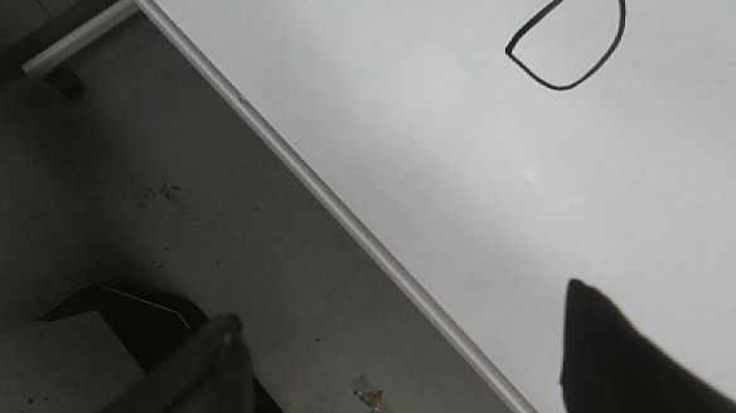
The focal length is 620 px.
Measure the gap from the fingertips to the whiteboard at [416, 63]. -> About 11 inches straight-line.
